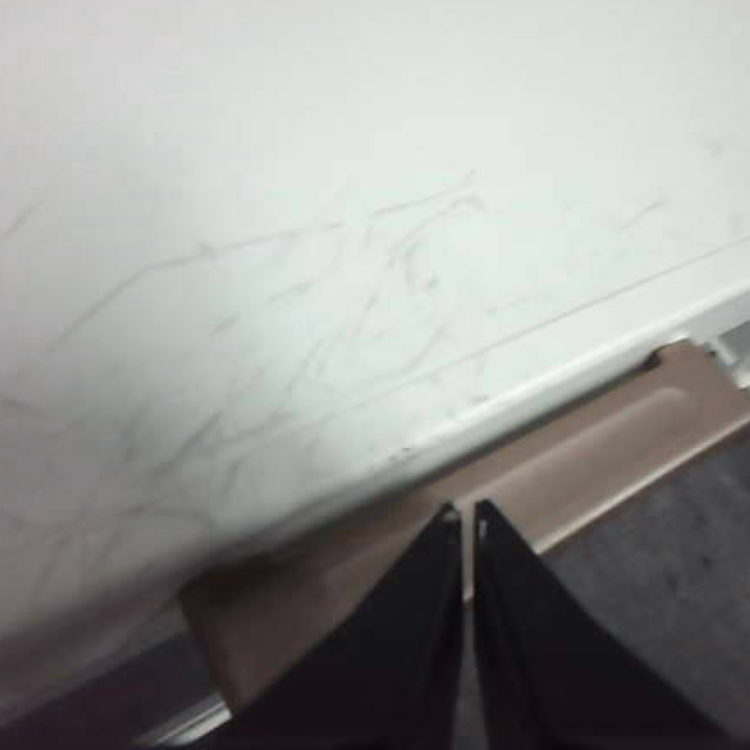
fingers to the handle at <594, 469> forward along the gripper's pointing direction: 1.3 inches
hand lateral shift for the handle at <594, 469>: right 1.1 inches
